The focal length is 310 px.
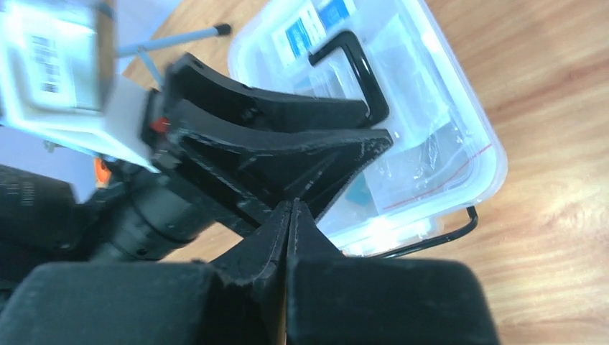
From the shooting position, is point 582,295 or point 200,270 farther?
point 582,295

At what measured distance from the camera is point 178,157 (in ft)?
0.424

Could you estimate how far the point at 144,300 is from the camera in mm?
31

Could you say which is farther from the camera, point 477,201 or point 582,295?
point 582,295

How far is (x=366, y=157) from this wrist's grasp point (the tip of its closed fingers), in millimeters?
62

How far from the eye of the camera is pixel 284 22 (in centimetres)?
27.1

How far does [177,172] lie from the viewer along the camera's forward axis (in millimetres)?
132

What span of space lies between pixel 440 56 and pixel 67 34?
0.188 metres

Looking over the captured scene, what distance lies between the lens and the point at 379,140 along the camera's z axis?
17.9 centimetres

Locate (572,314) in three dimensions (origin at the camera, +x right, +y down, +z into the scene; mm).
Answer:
(214, 113, 241)

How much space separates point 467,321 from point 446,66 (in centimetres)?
19.1

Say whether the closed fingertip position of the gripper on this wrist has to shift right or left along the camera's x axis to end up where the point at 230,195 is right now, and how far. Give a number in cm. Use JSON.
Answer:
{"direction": "left", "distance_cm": 2.9}

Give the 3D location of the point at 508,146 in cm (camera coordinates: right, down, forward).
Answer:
(18.4, -2.2, 27.2)

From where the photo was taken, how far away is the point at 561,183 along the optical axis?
248 millimetres

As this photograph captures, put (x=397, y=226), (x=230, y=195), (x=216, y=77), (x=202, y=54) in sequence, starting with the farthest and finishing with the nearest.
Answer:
(x=202, y=54), (x=397, y=226), (x=216, y=77), (x=230, y=195)

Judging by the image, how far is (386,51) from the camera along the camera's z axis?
219 mm

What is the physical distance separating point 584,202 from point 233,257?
0.288 meters

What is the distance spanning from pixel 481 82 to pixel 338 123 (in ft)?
0.561

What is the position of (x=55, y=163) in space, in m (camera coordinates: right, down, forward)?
(-0.670, -0.020, 0.831)

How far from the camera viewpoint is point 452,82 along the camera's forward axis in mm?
187

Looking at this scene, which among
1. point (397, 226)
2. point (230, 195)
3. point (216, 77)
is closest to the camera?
point (230, 195)

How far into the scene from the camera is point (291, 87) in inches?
10.52

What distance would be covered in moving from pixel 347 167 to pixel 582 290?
22.2cm

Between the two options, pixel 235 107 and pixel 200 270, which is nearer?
pixel 200 270

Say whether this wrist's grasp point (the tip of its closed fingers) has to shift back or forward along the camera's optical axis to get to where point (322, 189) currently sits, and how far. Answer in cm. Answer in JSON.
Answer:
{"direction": "forward", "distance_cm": 3.6}

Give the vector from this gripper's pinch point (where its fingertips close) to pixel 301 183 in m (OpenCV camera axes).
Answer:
(0.006, -0.011, 0.026)

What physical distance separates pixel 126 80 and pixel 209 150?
5.5 cm
